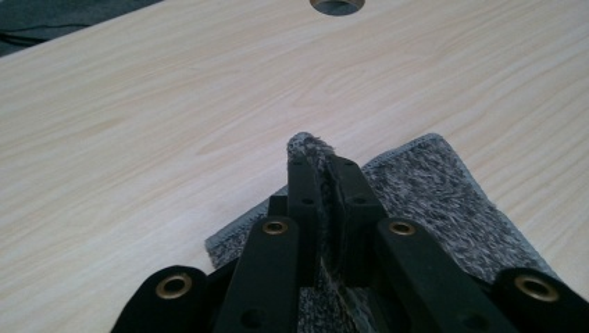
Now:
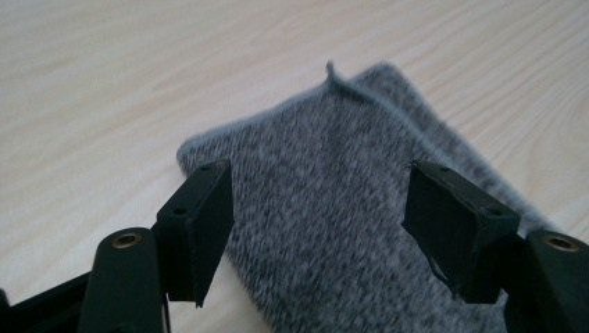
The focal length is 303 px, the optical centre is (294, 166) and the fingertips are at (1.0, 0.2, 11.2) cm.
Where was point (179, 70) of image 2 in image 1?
[224, 133]
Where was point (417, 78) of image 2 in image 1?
[462, 151]
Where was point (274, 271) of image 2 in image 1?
out of view
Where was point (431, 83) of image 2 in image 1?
[477, 157]
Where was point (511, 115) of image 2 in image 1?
[568, 197]
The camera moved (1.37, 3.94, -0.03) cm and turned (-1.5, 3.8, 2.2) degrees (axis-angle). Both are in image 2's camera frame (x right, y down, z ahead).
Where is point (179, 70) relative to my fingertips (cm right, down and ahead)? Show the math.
In image 1: (224, 133)
Lens distortion: small
Corrected for the turn = (224, 133) rotated by (1.5, -3.8, -2.2) degrees = (201, 127)
Parallax in y = 127 - 70 = 57 px
Pixels from centre = 127 - 166 = -39 px
Depth = (focal length * move down - pixels from centre * move ahead) / parallax = (303 * 3.94 - (-39) * (-0.03)) / 57 = (1193.82 - 1.17) / 57 = 1192.65 / 57 = 20.9 cm
Right of the camera = (x - centre x) * depth / focal length = (179 - 294) * 20.9 / 303 = -7.9 cm
Down from the camera = (y - centre y) * depth / focal length = (70 - 166) * 20.9 / 303 = -6.6 cm
Offset = (right, down, depth) - fingertips = (-7.9, -6.6, 20.9) - (1.0, 0.2, 11.2) = (-8.9, -6.8, 9.7) cm
Between the fingers? no
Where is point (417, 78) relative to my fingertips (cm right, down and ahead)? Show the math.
In image 1: (462, 151)
Lens distortion: small
Corrected for the turn = (462, 151) rotated by (1.5, -3.8, -2.2) degrees = (436, 138)
Parallax in y = 138 - 78 = 60 px
Pixels from centre = 138 - 166 = -28 px
Depth = (focal length * move down - pixels from centre * move ahead) / parallax = (303 * 3.94 - (-28) * (-0.03)) / 60 = (1193.82 - 0.84) / 60 = 1192.98 / 60 = 19.9 cm
Right of the camera = (x - centre x) * depth / focal length = (417 - 294) * 19.9 / 303 = 8.1 cm
Down from the camera = (y - centre y) * depth / focal length = (78 - 166) * 19.9 / 303 = -5.8 cm
Offset = (right, down, depth) - fingertips = (8.1, -5.8, 19.9) - (1.0, 0.2, 11.2) = (7.1, -6.0, 8.7) cm
Between the fingers? no
